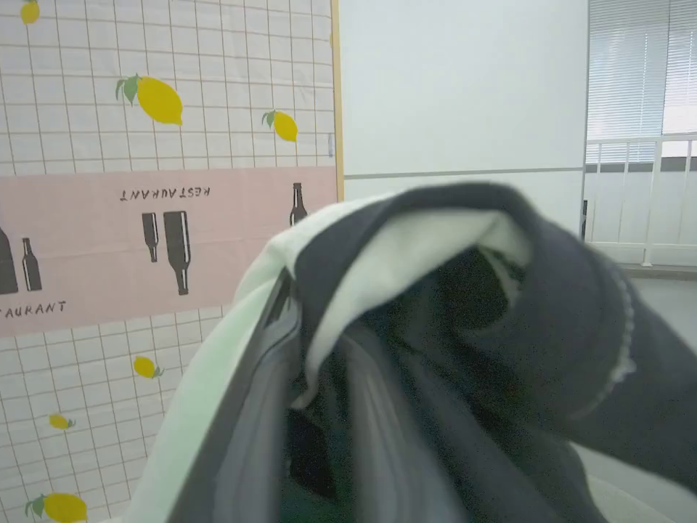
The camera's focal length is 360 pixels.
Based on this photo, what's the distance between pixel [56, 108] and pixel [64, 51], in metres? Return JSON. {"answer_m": 0.103}
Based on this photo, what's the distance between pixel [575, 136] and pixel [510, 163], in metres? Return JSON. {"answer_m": 0.386}
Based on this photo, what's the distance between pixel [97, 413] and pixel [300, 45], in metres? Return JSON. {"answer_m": 0.914}
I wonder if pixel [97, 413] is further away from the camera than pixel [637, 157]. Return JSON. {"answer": false}
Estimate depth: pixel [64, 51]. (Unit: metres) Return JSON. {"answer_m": 0.561}
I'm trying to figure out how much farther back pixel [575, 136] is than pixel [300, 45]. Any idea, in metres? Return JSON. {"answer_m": 0.792}
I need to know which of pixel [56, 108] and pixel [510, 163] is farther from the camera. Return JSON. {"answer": "pixel [510, 163]"}
